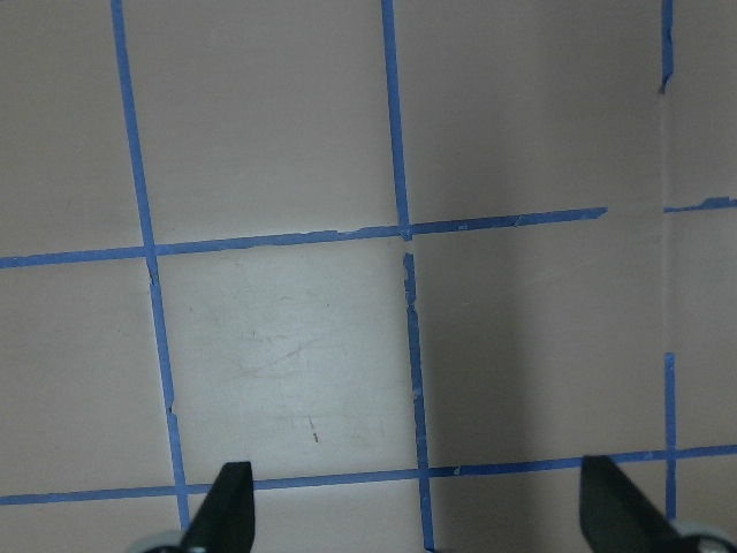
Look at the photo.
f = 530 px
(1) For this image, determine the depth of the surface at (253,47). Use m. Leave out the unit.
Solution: 0.476
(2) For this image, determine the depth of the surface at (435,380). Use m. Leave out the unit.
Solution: 0.514
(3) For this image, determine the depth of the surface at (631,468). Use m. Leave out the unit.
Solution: 0.523
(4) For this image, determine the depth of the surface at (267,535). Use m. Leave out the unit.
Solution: 0.538
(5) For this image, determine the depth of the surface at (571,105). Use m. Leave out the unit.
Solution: 0.479
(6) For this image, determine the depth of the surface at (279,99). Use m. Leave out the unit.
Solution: 0.482
